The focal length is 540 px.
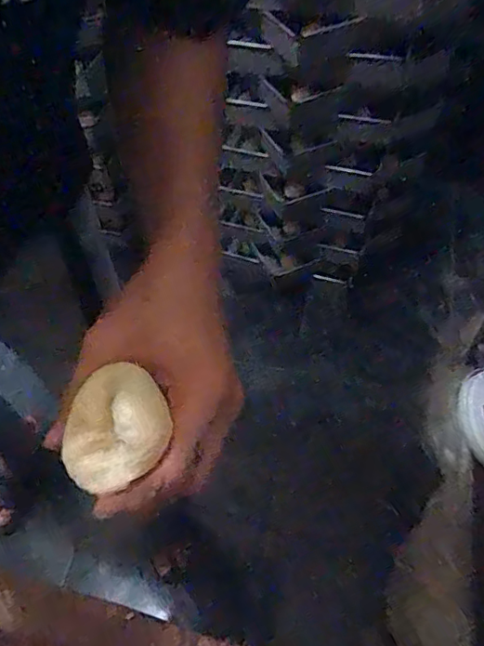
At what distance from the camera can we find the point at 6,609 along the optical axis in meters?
0.420

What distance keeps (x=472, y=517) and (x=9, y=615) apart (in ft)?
3.060

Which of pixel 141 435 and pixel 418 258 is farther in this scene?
pixel 418 258

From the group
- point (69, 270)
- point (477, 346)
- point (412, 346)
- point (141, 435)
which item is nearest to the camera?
point (141, 435)

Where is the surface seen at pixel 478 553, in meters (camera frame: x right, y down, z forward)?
(0.465, 0.452, 1.035)

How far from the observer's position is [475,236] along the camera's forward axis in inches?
57.45

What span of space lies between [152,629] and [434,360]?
3.911 feet

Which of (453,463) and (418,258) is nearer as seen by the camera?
(453,463)

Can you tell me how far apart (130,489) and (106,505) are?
0.67 inches

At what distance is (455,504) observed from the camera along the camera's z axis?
110.4cm

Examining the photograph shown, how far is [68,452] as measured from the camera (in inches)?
10.89

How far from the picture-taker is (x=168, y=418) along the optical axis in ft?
0.874

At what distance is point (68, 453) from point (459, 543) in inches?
40.40

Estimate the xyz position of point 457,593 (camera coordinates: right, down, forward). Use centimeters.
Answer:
(42.3, 53.1, 103.2)

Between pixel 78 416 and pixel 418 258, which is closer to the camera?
pixel 78 416

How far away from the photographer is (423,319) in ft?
5.011

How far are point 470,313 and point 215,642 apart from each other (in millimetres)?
1190

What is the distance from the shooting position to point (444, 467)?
1.161 meters

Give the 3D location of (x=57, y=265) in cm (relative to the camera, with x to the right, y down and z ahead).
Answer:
(-17.4, -5.4, 50.8)

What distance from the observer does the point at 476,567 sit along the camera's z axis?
40.47 inches

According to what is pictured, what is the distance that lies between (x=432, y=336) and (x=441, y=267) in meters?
0.215

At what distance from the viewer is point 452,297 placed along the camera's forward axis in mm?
1465

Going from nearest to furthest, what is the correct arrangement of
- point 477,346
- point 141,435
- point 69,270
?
1. point 141,435
2. point 69,270
3. point 477,346
